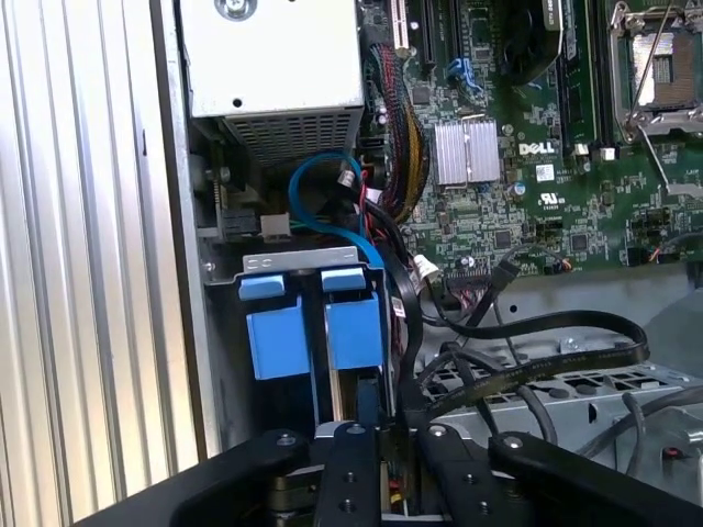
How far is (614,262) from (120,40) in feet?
1.291

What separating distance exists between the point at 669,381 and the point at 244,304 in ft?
0.802

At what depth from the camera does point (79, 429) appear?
0.308m

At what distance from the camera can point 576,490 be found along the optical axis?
8.6 centimetres

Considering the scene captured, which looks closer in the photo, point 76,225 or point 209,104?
point 209,104

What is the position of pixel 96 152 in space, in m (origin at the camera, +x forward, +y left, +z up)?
(0.306, 0.182, 0.083)

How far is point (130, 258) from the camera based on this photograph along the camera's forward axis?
12.17 inches

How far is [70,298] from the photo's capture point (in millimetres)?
305

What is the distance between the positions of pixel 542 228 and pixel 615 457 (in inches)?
5.99

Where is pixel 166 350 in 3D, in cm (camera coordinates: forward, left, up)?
(31.2, 13.4, -6.0)

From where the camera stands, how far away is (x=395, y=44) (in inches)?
11.19

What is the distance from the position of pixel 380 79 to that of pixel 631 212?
21.9 centimetres

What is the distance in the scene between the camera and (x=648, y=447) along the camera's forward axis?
21.2 centimetres

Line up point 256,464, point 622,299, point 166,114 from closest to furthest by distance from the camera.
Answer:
point 256,464 → point 166,114 → point 622,299

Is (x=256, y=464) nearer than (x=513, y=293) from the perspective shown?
Yes

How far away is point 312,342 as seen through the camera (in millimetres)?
177

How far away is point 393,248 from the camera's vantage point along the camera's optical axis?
0.228 m

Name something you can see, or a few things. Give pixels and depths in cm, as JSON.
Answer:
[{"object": "disk", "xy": [355, 336], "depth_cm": 16.8}]
